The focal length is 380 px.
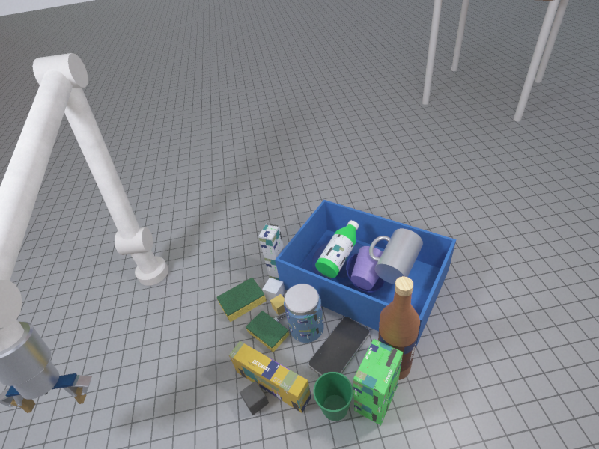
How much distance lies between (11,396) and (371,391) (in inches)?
24.82

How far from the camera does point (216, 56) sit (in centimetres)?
243.9

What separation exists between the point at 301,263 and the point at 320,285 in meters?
0.18

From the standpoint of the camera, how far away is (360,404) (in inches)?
29.83

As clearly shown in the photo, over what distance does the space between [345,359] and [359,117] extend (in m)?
1.13

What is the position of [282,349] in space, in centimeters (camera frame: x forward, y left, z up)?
(92.0, 4.1, -30.3)

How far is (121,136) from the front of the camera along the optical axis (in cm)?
179.8

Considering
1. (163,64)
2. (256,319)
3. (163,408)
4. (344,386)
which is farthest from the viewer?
(163,64)

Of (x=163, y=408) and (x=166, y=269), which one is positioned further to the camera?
(x=166, y=269)

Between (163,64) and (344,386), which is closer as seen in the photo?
(344,386)

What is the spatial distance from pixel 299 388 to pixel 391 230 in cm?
49.1

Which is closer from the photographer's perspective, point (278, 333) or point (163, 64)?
point (278, 333)

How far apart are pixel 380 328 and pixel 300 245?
38.3 cm

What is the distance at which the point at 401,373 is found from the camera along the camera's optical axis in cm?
81.3

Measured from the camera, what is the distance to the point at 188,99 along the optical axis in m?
2.01

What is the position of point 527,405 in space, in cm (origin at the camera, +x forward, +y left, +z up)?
(77.2, -46.4, -36.8)

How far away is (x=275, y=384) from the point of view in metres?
0.78

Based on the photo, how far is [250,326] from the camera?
0.95 meters

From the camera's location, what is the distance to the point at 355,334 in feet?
3.01

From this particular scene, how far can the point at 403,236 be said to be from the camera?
913mm

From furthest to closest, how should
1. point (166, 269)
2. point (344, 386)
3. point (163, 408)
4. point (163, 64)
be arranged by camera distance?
point (163, 64) > point (166, 269) > point (163, 408) > point (344, 386)

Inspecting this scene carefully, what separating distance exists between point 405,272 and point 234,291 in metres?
0.45

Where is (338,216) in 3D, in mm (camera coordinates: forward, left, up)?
(1125, -114, 23)
